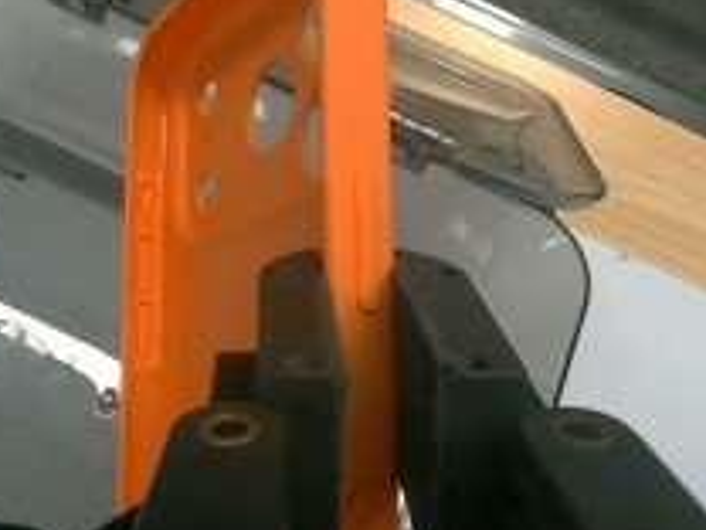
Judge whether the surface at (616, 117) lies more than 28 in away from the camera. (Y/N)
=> N
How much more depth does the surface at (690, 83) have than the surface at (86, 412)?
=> about 39.8 in
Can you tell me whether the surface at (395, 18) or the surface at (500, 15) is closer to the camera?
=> the surface at (395, 18)
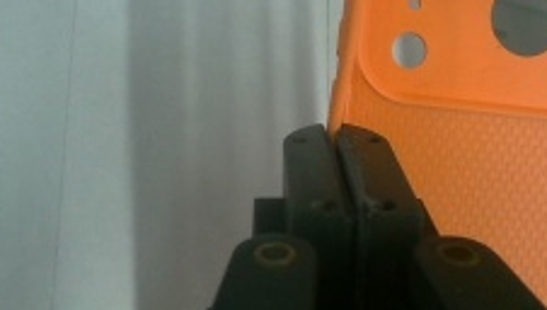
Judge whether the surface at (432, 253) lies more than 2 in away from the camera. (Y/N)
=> Y
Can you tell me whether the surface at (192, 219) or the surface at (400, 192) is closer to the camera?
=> the surface at (400, 192)
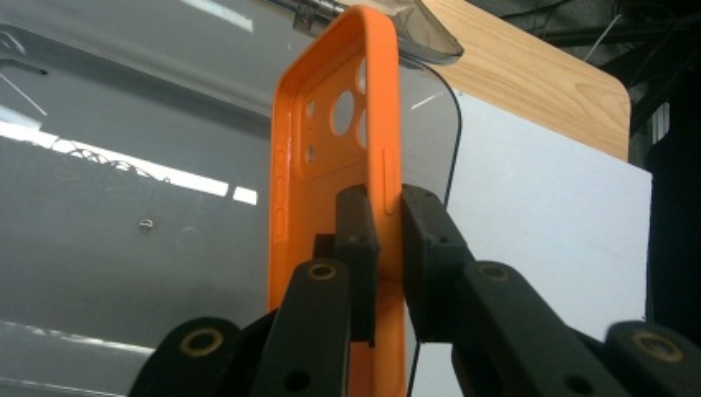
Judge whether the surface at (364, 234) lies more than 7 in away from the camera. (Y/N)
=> N
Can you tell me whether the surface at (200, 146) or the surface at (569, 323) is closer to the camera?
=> the surface at (200, 146)
